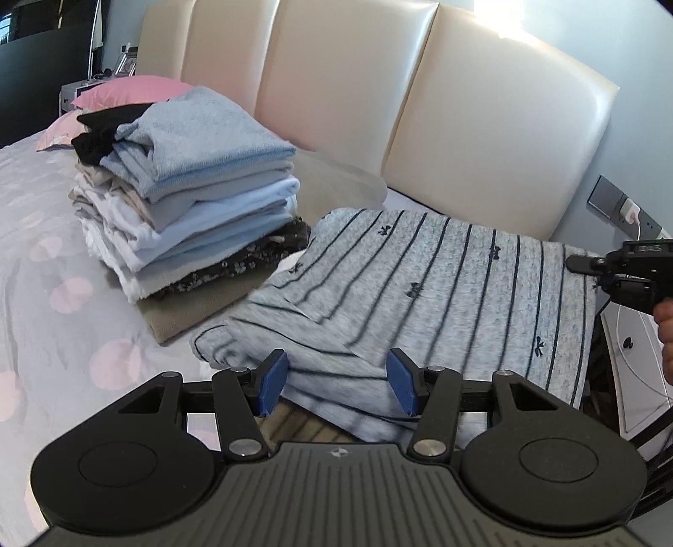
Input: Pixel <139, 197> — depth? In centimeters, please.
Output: About 23.1 centimeters
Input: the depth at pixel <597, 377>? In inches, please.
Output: About 27.1 inches
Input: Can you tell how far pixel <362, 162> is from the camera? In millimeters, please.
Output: About 799 millimeters
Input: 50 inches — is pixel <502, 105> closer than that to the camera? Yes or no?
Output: Yes
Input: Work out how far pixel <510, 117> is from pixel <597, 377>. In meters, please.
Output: About 0.791 meters
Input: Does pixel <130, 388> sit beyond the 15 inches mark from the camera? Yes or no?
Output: No
